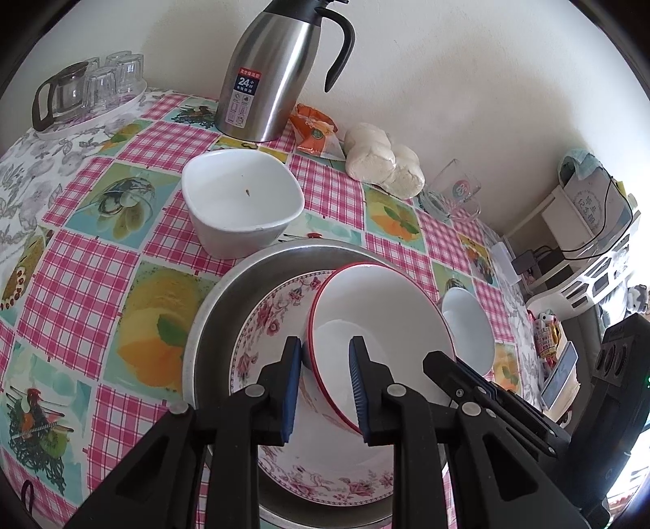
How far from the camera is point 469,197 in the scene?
408 millimetres

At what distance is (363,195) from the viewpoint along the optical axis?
37.9cm

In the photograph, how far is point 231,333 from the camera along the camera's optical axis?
0.146m

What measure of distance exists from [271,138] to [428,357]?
388mm

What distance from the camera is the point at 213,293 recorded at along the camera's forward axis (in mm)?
150

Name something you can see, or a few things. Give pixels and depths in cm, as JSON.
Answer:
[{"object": "floral plate", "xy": [264, 325], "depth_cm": 17.0}, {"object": "metal basin", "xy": [211, 309], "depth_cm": 14.4}, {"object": "red-rimmed bowl", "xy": [382, 317], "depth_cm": 18.8}]

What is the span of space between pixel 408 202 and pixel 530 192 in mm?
496

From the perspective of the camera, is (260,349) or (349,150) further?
(349,150)

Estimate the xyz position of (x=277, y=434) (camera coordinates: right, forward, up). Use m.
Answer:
(-0.014, 0.066, -0.048)

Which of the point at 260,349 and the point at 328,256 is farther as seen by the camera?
the point at 328,256

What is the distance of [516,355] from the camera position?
37.7 centimetres

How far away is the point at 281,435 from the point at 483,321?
31.7 centimetres

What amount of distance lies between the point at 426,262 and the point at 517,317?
328mm

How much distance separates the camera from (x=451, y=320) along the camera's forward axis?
290 mm

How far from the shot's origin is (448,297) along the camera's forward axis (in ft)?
0.894

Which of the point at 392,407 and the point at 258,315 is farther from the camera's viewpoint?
the point at 258,315

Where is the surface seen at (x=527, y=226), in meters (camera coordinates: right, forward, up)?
(0.676, 0.612, 0.179)

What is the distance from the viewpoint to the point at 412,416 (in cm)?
6.5
